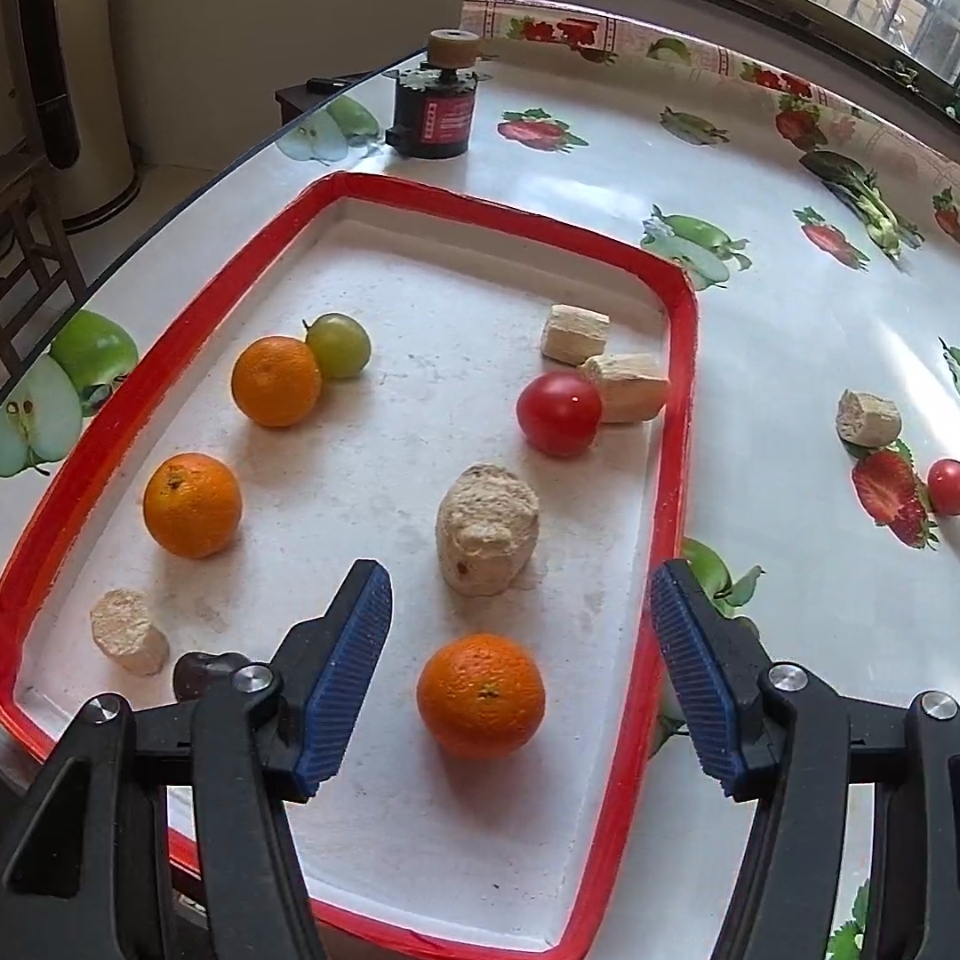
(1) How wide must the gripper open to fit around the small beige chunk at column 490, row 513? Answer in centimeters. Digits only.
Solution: 3.3
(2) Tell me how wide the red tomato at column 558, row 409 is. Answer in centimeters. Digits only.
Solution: 3.2
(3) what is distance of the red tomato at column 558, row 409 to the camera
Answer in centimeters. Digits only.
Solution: 20.1
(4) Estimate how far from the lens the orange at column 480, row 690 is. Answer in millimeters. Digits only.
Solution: 132
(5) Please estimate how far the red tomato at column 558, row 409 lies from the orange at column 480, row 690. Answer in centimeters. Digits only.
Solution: 10.5
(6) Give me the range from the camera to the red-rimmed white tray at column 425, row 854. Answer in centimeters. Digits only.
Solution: 12.5
